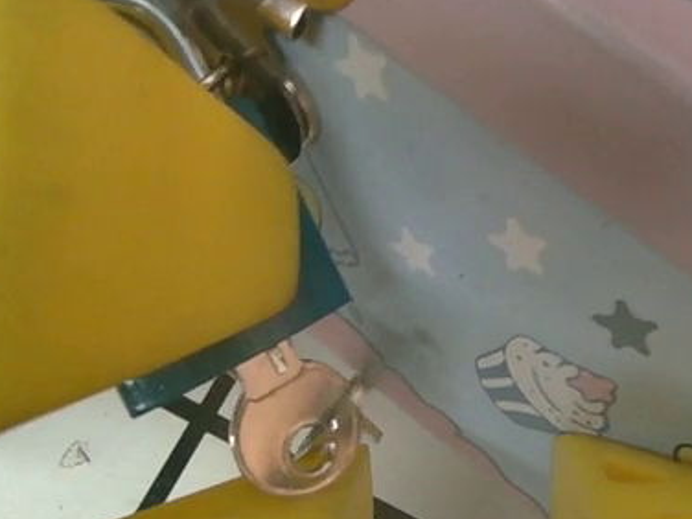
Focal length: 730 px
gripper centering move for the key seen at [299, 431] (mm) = 17 left, 17 up
